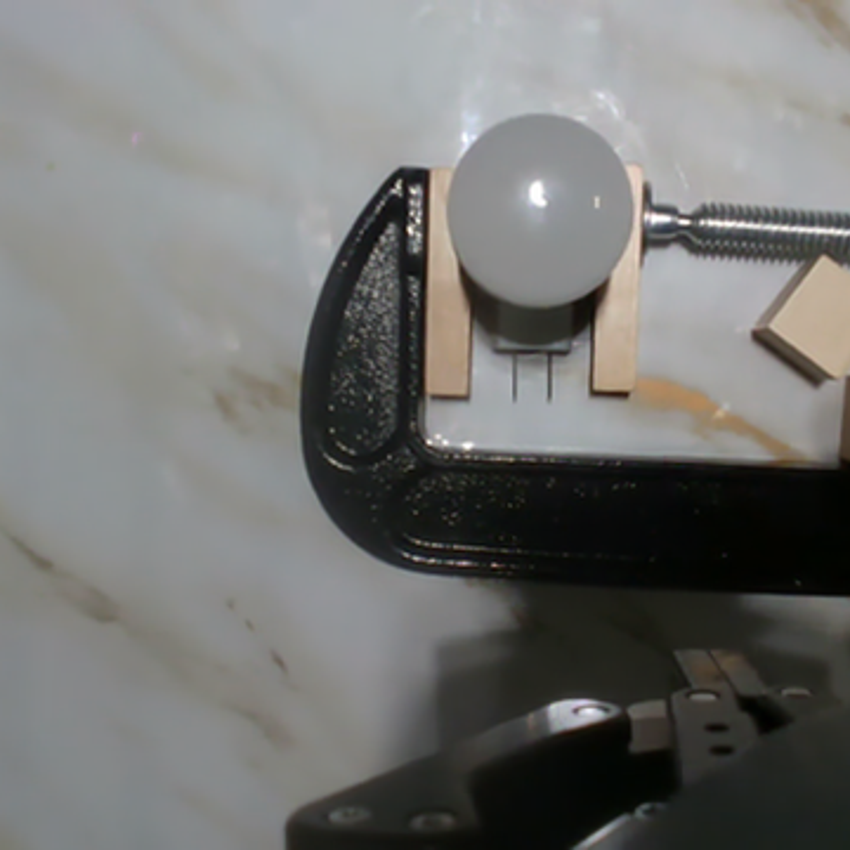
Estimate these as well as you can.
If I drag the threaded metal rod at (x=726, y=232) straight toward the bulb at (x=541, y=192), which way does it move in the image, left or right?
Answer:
Left.
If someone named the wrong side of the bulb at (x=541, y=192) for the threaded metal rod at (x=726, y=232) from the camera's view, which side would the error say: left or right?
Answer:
Left.
